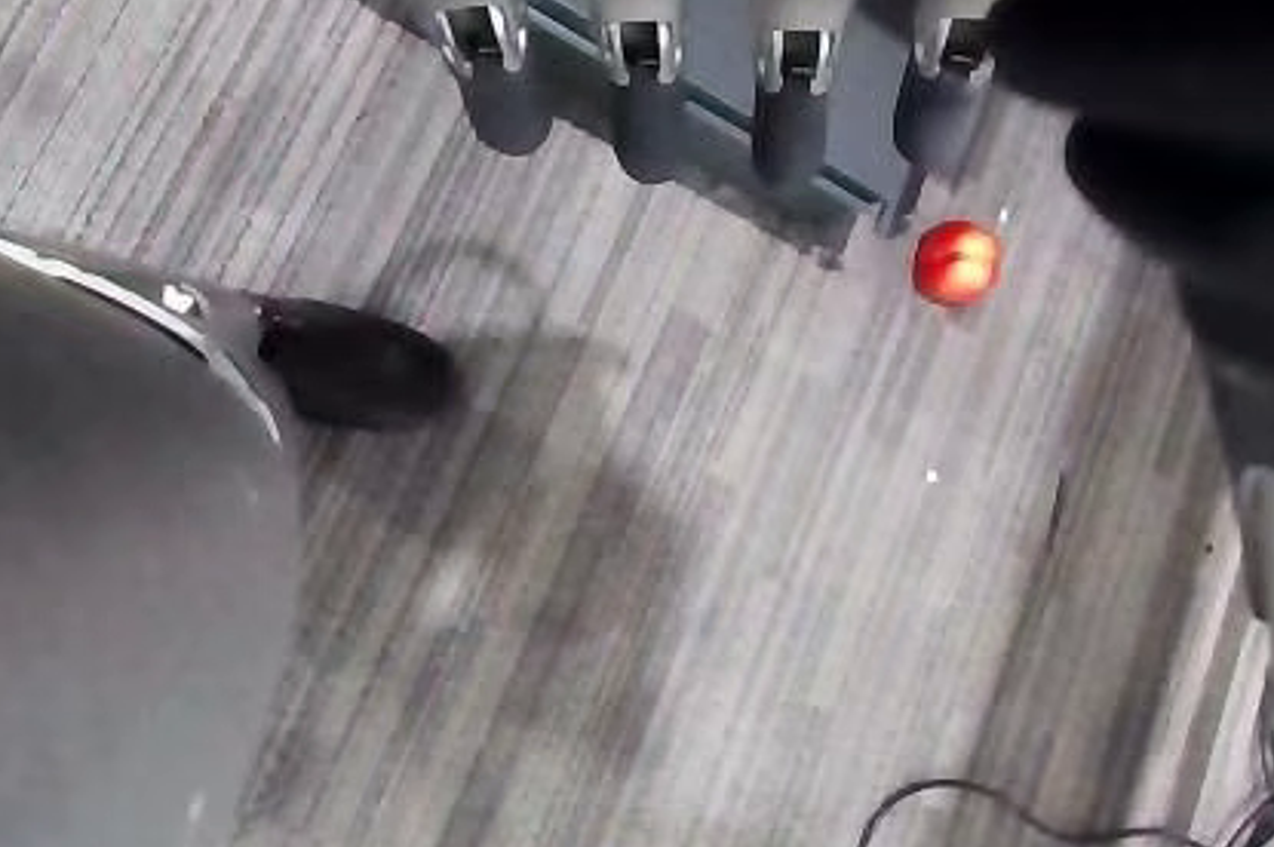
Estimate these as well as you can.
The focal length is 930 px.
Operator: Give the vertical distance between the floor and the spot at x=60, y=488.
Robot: 16 inches.
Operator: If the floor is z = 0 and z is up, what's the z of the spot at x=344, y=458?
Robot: 0 inches.
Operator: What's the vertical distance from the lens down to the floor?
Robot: 24 inches.
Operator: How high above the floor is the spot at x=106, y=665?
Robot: 16 inches.
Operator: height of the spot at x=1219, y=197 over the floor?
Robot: 22 inches.
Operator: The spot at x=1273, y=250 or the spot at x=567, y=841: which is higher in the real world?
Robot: The spot at x=1273, y=250.
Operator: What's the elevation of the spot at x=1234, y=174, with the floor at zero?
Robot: 22 inches.
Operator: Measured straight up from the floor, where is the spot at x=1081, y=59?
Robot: 22 inches.
